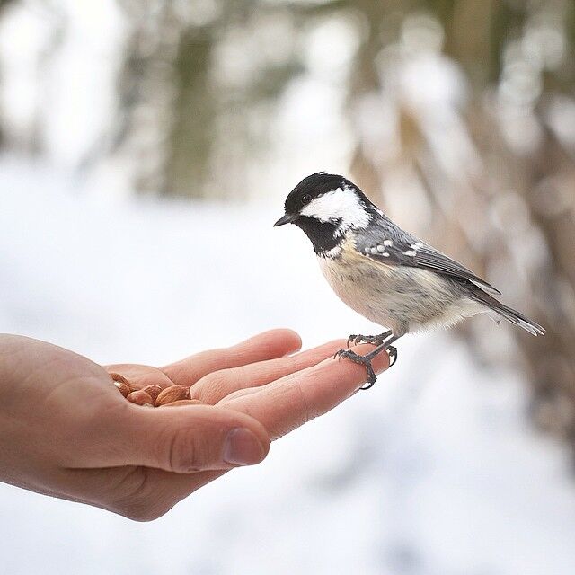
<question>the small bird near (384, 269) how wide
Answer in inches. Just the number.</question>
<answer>1.9</answer>
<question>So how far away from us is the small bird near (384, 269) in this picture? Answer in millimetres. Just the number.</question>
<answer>373</answer>
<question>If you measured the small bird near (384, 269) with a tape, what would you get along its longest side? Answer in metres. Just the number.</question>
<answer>0.100</answer>
